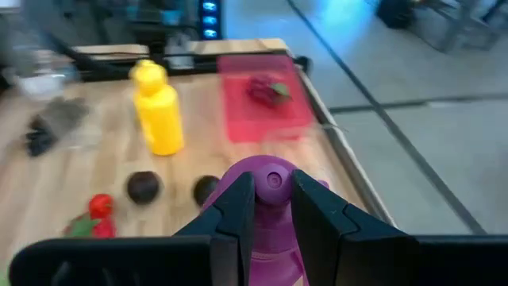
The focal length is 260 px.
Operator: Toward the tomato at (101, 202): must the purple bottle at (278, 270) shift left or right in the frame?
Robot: Left.
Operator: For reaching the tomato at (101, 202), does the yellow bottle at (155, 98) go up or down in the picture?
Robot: Down.
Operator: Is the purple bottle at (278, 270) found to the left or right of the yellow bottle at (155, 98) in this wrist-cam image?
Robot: Right.
